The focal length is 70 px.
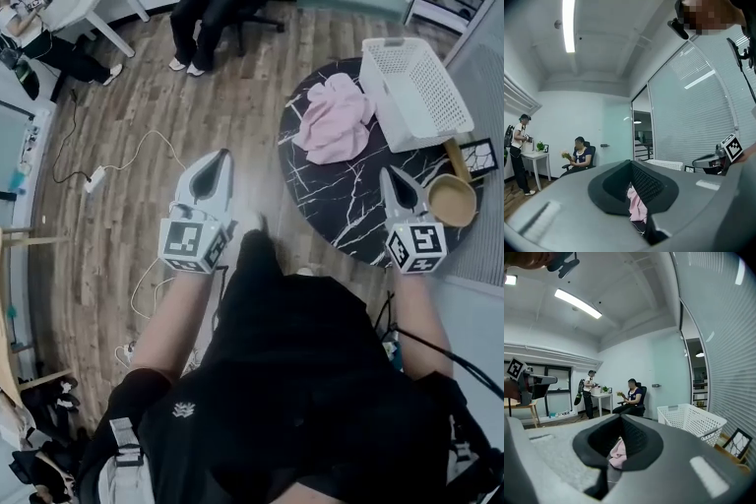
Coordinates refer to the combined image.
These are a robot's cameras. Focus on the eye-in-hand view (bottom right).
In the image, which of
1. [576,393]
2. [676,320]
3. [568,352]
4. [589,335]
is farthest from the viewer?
[589,335]

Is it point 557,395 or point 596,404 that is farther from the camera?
point 596,404

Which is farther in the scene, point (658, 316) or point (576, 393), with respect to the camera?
point (576, 393)

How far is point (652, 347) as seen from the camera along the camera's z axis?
195.7 centimetres

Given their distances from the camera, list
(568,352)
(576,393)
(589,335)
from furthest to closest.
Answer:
(589,335) → (576,393) → (568,352)

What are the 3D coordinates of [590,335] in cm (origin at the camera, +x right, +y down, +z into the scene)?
(-172.4, -194.7, 275.1)

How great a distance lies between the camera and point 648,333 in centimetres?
200.9

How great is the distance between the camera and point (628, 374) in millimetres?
2329

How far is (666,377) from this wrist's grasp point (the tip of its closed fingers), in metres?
1.916

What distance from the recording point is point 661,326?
186.1 centimetres

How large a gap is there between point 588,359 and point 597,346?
1.041 metres

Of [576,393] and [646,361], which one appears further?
[576,393]

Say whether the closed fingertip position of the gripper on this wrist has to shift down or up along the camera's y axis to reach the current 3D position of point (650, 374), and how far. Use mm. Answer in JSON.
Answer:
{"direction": "up", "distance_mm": 138}

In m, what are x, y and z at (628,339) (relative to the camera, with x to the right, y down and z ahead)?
(-0.021, -1.328, 2.390)

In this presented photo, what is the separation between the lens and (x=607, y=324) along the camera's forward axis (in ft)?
8.076

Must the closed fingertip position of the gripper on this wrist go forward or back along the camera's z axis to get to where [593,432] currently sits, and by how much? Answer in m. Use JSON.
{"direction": "back", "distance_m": 0.041}

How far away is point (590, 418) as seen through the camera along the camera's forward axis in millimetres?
1947

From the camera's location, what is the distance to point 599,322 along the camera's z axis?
2255 mm

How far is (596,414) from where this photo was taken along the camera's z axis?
2.472 m

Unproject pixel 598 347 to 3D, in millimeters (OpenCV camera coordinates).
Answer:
(-1466, -1460, 3136)

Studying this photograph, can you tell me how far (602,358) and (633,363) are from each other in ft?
5.081

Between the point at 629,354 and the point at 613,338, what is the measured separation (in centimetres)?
117.3

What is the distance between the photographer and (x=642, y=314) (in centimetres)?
216.4

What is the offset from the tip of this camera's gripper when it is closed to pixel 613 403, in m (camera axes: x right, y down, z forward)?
(-0.581, 0.916, 2.529)

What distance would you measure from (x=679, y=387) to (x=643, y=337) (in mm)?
1697

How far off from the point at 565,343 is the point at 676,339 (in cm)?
344.8

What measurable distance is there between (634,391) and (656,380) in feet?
2.106
